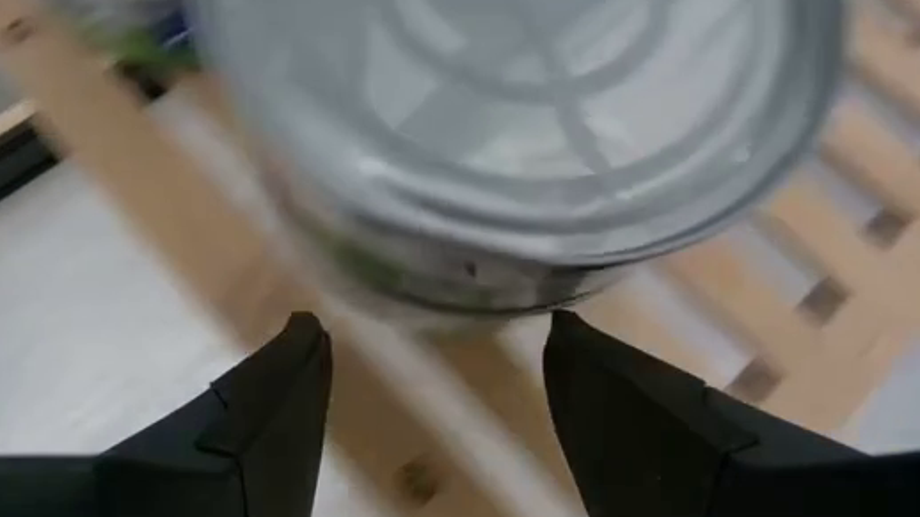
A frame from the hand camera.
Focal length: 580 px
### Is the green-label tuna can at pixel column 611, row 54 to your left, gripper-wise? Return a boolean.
False

